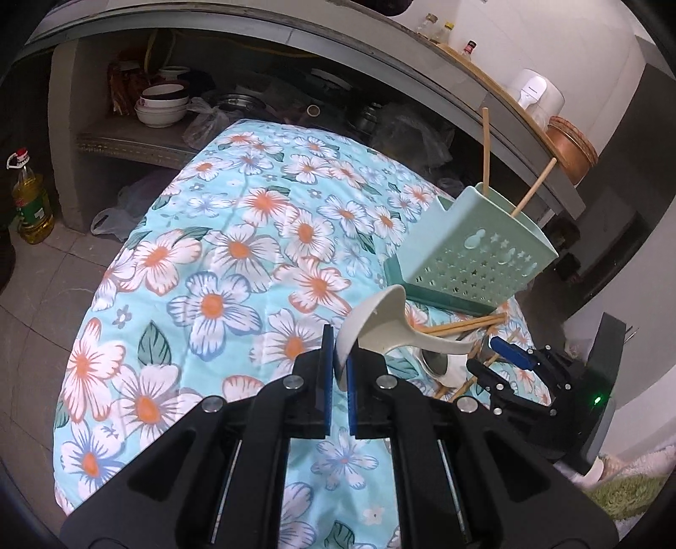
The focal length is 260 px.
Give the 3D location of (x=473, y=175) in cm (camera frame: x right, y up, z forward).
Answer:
(51.3, 35.9, 85.4)

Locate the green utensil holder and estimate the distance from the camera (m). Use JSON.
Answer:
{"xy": [473, 249], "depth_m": 0.230}

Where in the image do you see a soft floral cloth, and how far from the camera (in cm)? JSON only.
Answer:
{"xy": [237, 254], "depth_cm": 19.6}

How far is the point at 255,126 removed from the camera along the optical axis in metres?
0.399

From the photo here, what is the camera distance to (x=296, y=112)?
0.670m

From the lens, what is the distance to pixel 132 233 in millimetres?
186

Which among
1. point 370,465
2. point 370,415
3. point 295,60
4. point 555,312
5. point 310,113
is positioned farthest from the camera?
point 555,312

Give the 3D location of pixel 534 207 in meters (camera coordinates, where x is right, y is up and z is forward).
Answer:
(0.612, 0.191, 0.630)

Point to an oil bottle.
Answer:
(30, 199)

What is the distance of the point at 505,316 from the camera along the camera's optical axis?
0.331 m

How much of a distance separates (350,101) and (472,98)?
51.1 cm

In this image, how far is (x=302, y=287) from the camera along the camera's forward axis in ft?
0.702

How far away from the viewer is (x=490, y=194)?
25.3 centimetres

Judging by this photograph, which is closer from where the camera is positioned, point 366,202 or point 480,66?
point 366,202

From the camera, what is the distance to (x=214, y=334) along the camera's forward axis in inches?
6.04

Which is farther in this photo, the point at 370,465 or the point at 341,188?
the point at 341,188

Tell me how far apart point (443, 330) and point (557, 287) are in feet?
12.703

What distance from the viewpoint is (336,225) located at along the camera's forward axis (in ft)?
0.912

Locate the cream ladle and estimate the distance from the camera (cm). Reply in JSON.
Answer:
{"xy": [376, 327], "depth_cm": 14.4}

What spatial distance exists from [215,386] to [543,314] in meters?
2.624

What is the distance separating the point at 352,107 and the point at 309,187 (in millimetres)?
680
